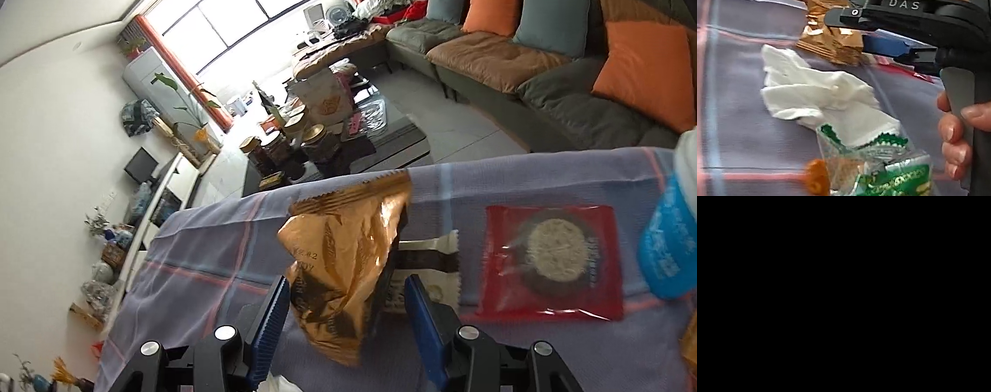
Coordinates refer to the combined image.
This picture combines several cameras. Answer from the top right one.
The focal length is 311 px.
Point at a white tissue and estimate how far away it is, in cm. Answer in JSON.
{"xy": [818, 100], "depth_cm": 21.8}
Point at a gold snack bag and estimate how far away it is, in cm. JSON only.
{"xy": [830, 38], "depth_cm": 25.8}
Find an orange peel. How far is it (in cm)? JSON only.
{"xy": [818, 183], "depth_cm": 16.8}
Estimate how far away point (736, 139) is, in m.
0.169
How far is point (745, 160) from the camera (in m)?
0.164
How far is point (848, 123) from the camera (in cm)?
23.1
